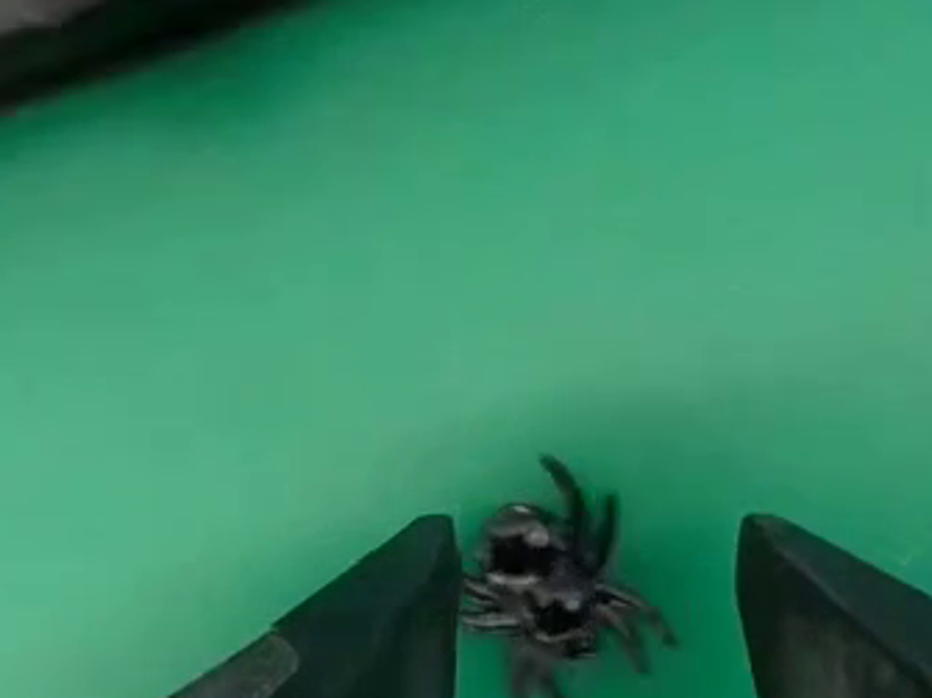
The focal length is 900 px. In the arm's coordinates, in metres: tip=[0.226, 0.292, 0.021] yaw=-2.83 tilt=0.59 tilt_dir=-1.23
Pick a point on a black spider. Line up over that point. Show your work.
Black spider: at (555, 593)
Spot straight below the gripper: (597, 559)
Gap right in the image ≈ -0.005 m
Gap up in the image ≈ -0.004 m
Image right, in the arm's axes = (cos(yaw), sin(yaw)) = (cos(-2.83), sin(-2.83)) = (-0.952, -0.307)
Image up, in the arm's axes = (-sin(yaw), cos(yaw)) = (0.307, -0.952)
Move = gap right × image right + gap up × image up = -0.005 × (-0.952, -0.307) + (-0.004) × (0.307, -0.952) = (0.004, 0.005) m
Target = tip + move = (0.226, 0.292) + (0.004, 0.005) = (0.230, 0.297) m
Distance to move = √(0.004² + 0.005²) = 0.006 m
Lined up before moving (within 0.02 m)? 0.006 < 0.02, so yes
